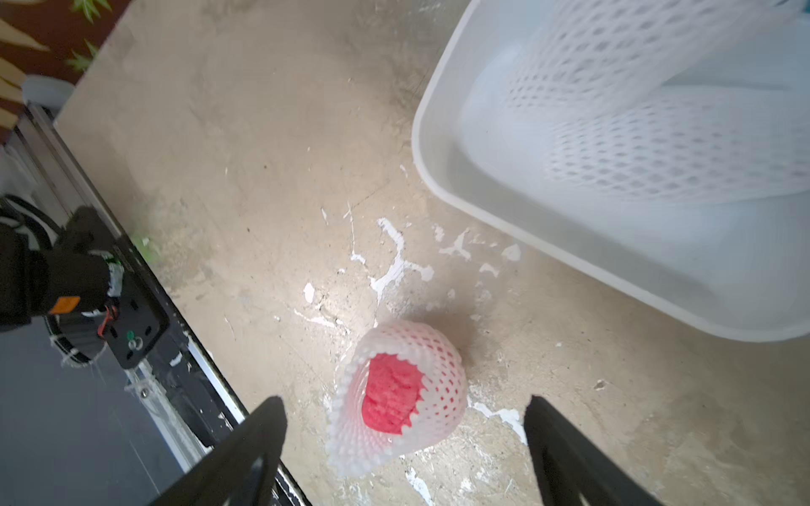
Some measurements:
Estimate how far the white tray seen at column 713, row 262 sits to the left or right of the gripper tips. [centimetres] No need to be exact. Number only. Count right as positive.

22

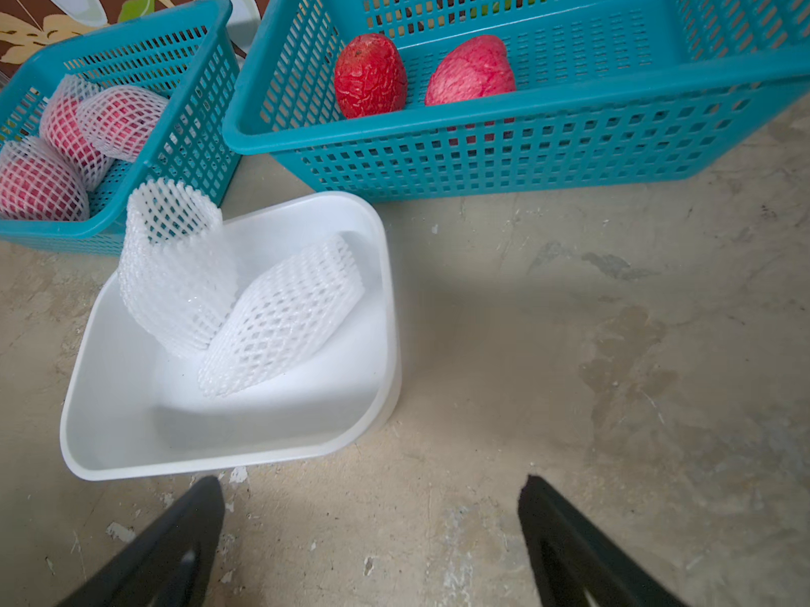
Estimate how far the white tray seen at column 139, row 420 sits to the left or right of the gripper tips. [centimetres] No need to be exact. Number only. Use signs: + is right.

-19

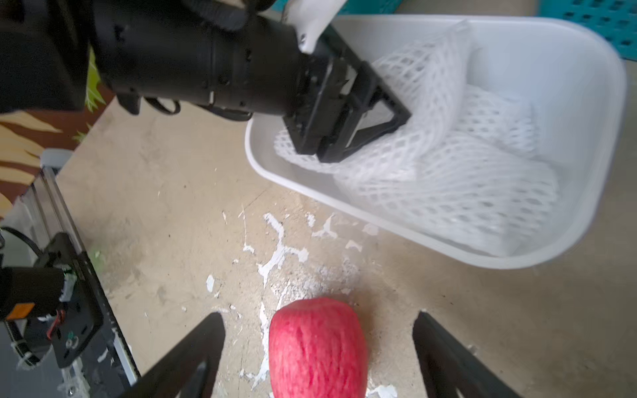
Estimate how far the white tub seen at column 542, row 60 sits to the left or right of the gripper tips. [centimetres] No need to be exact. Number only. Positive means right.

16

